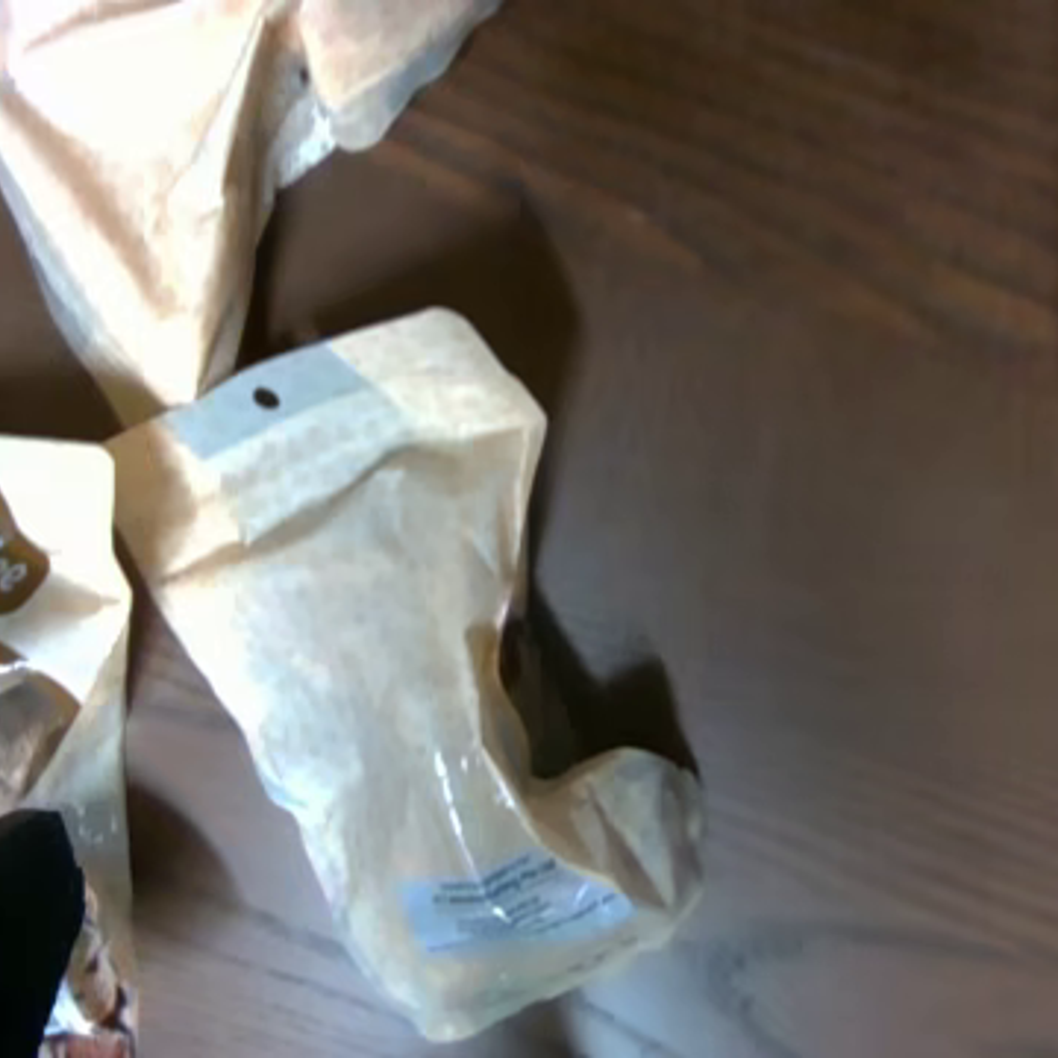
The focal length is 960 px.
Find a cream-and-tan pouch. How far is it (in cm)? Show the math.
Pixel: (321, 495)
Edges: (274, 360), (583, 978)
Span in the image = √((583 - 274)² + (978 - 360)²) = 691 px
Physical span ≈ 20.5 cm
Depth = focal length · physical span / span in the image = 960 · 20.5 / 691 = 28.5 cm
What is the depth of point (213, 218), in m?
0.250
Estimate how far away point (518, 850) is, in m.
0.263
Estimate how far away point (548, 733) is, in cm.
31.3
